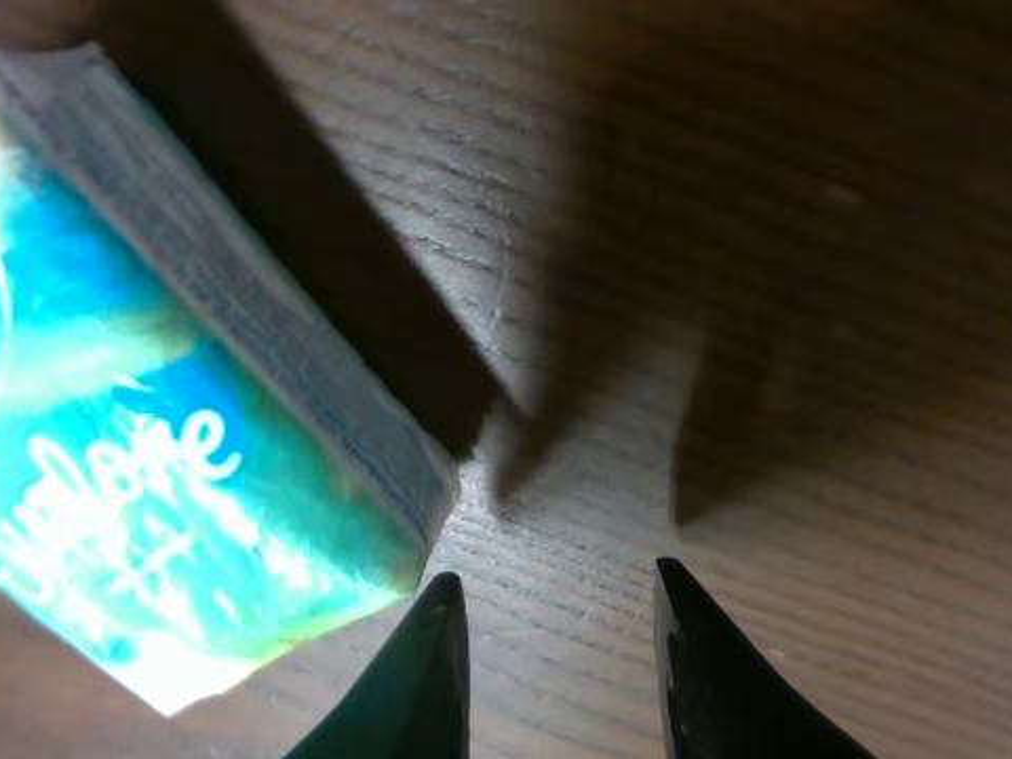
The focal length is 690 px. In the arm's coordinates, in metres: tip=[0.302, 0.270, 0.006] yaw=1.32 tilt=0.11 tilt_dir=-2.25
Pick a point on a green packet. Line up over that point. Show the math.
Green packet: pixel (148, 441)
Where the gripper would land: (552, 552)
Gap right in the image ≈ -0.040 m
Gap up in the image ≈ 0.035 m
Image right, in the arm's axes = (cos(yaw), sin(yaw)) = (cos(1.32), sin(1.32)) = (0.248, 0.969)
Image up, in the arm's axes = (-sin(yaw), cos(yaw)) = (-0.969, 0.248)
Move = gap right * image right + gap up * image up = -0.040 * (0.248, 0.969) + 0.035 * (-0.969, 0.248) = (-0.044, -0.030) m
New position = tip + move = (0.302, 0.270) + (-0.044, -0.030) = (0.258, 0.240) m
Length of the move = sqrt((-0.044)^2 + (-0.030)^2) = 0.053 m
Lined up before the move (within 0.02 m)? 0.053 >= 0.02, so no
